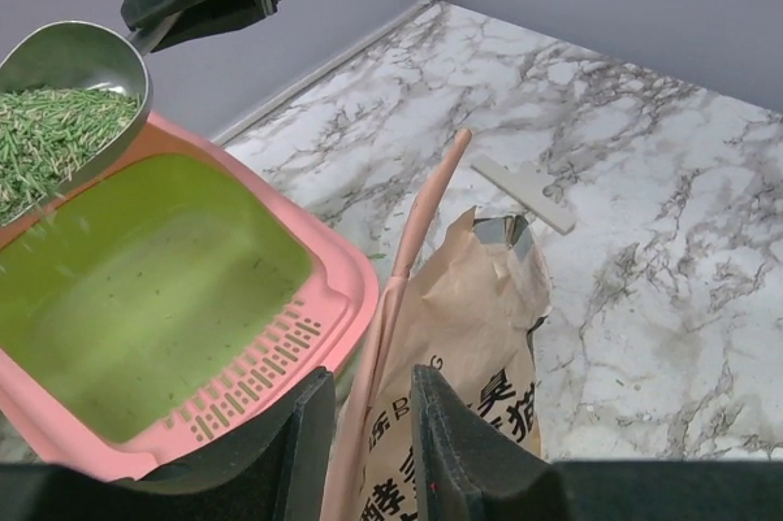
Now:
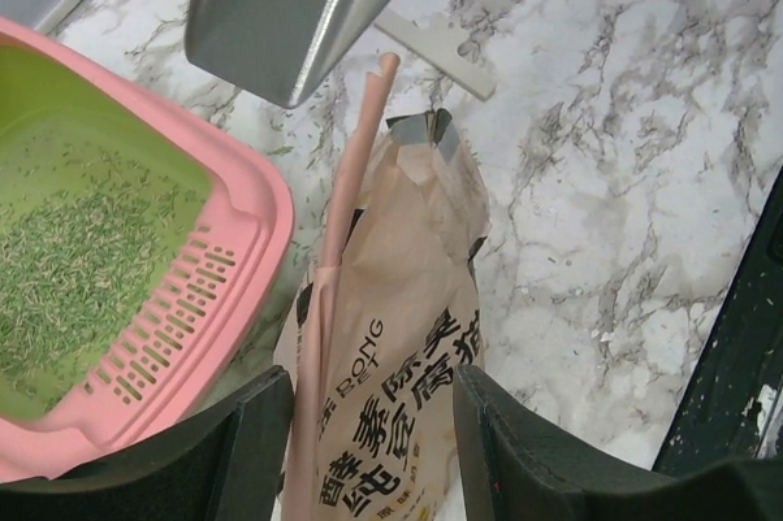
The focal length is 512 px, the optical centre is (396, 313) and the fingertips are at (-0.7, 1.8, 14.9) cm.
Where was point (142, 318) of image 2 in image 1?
[230, 370]
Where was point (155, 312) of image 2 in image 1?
[242, 366]
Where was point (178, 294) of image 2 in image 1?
[265, 353]
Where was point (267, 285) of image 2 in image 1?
[345, 355]
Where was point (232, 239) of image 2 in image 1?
[321, 313]
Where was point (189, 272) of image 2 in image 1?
[278, 336]
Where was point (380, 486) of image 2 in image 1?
out of view
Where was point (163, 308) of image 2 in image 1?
[249, 363]
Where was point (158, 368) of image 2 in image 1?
[233, 413]
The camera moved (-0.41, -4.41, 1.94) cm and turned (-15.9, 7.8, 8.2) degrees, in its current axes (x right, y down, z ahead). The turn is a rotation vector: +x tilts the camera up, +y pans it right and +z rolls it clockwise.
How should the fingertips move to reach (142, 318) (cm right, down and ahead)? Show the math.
In image 1: (230, 370)
Lens distortion: small
With the camera's turn undone = (230, 370) rotated by (15.9, -7.8, -8.2) degrees = (149, 256)
Disparity in y = 256 − 318 = -62 px
Pixels from centre = 256 − 313 = -57 px
Depth = (focal length × move down − pixels from centre × move ahead) / disparity = (512 × (-4.41) − (-57) × 1.94) / (-62) = (-2257.92 − (-110.58)) / (-62) = -2147.34 / (-62) = 34.6 cm
Right of the camera ≈ -17.3 cm
Down from the camera ≈ 0.4 cm
Offset = (right, down, depth) − fingertips = (-17.3, 0.4, 34.6) − (-0.7, 1.8, 14.9) = (-16.6, -1.4, 19.7) cm
Would closing now pinch that exact spot? no
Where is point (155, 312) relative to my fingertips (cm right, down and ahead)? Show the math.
In image 1: (242, 366)
Lens distortion: small
With the camera's turn undone = (242, 366) rotated by (15.9, -7.8, -8.2) degrees = (161, 250)
Disparity in y = 250 − 312 = -62 px
Pixels from centre = 250 − 313 = -63 px
Depth = (focal length × move down − pixels from centre × move ahead) / disparity = (512 × (-4.41) − (-63) × 1.94) / (-62) = (-2257.92 − (-122.22)) / (-62) = -2135.7 / (-62) = 34.4 cm
Right of the camera ≈ -16.4 cm
Down from the camera ≈ -0.1 cm
Offset = (right, down, depth) − fingertips = (-16.4, -0.1, 34.4) − (-0.7, 1.8, 14.9) = (-15.7, -1.9, 19.5) cm
Would closing now pinch that exact spot? no
